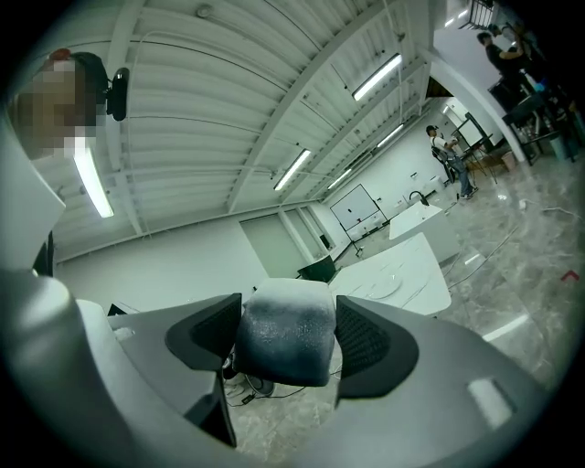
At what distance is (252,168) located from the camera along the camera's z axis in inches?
89.66

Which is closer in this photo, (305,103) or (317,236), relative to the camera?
(305,103)

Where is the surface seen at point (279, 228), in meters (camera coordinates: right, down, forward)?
(-0.389, -0.011, 4.433)

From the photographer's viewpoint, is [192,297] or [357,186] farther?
[357,186]

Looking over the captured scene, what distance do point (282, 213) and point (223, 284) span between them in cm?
291.4

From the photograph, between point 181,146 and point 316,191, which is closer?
point 181,146

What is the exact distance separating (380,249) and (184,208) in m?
4.720

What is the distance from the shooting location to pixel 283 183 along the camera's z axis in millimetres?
3086

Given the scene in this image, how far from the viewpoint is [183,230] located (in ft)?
8.234

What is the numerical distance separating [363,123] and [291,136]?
232.9cm

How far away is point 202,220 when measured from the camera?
8.847 feet

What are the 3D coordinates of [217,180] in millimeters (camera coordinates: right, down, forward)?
(-1379, -908, 2310)

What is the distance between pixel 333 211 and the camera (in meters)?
4.358

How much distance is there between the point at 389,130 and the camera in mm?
3402

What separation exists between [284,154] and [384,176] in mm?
3923

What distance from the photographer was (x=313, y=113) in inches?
81.01

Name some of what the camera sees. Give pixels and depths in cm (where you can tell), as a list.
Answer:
- small white-and-grey block (285, 341)
- plate (384, 287): 51.7 cm

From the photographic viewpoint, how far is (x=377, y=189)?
463.6 cm
